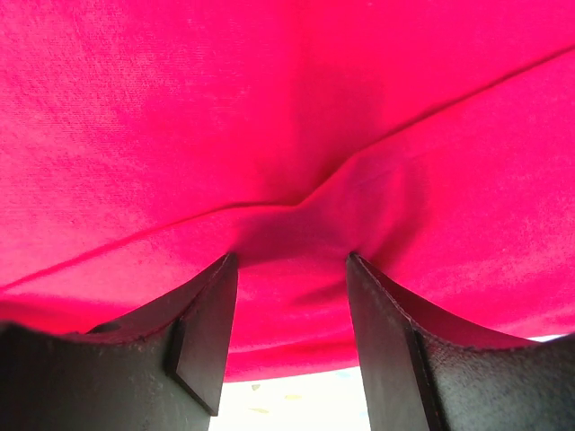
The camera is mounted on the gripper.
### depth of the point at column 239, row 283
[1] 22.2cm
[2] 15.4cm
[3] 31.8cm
2

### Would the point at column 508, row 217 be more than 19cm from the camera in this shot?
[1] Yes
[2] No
2

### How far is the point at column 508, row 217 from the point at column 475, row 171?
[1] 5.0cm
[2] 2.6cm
2

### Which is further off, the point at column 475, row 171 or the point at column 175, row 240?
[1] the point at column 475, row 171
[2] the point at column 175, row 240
2

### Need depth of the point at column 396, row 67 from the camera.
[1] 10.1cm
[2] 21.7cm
1

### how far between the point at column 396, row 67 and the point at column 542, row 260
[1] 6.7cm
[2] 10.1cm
2

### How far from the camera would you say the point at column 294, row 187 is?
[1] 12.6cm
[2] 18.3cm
1

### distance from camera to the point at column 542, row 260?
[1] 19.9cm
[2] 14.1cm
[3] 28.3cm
2

